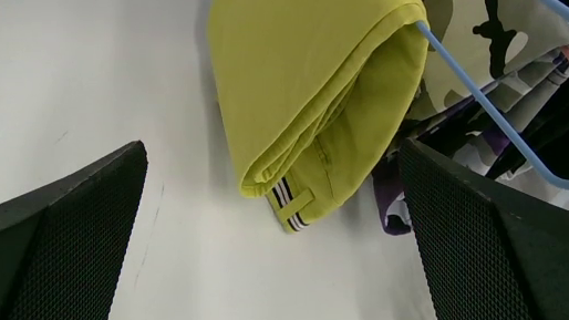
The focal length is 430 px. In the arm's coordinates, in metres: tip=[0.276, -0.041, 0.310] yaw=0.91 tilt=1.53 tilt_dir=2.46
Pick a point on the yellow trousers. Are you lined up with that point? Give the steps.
Yellow trousers: pixel (317, 51)
Going straight down, the gripper lands at: (169, 317)
Offset right in the picture ≈ 0.055 m
Offset up in the picture ≈ 0.126 m
Picture right, in the arm's axes = (cos(yaw), sin(yaw)) = (cos(0.91), sin(0.91)) = (0.614, 0.790)
Picture up, in the arm's axes = (-sin(yaw), cos(yaw)) = (-0.790, 0.614)
Move = offset right * picture right + offset up * picture up = 0.055 * (0.614, 0.790) + 0.126 * (-0.790, 0.614) = (-0.066, 0.121) m
Goal = tip + move = (0.276, -0.041) + (-0.066, 0.121) = (0.210, 0.080) m
Length of the move = sqrt((-0.066)^2 + 0.121^2) = 0.138 m
Lined up (within 0.02 m)? 0.138 >= 0.02, so no
